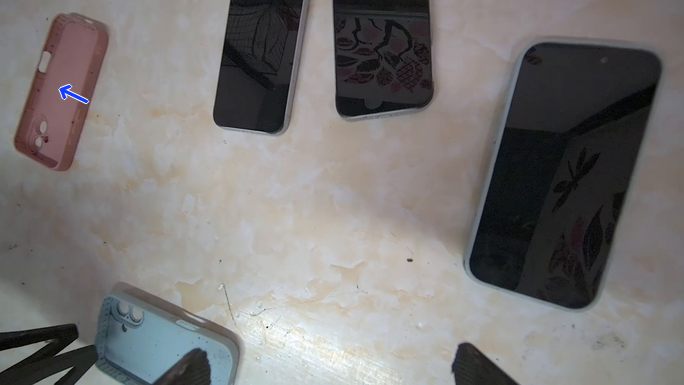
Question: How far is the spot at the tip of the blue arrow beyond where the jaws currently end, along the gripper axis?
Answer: Along the tool axis, the spot at the tip of the blue arrow sits beyond the tool tip by 0.247 meters.

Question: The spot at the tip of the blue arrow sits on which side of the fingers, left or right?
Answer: Measured against the claw, the spot at the tip of the blue arrow lies left.

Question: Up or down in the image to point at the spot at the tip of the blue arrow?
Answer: Aiming the end effector at the spot at the tip of the blue arrow requires, in the camera image, a move up.

